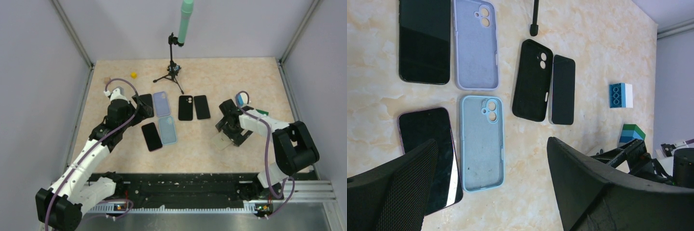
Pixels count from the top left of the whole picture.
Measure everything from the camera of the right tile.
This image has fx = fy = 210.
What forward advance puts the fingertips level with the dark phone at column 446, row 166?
58 millimetres
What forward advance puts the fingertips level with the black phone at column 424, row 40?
189 millimetres
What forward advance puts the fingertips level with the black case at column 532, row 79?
231 millimetres
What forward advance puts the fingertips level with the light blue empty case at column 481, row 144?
102 millimetres
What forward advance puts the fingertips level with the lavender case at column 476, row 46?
227 millimetres
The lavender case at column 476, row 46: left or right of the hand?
left
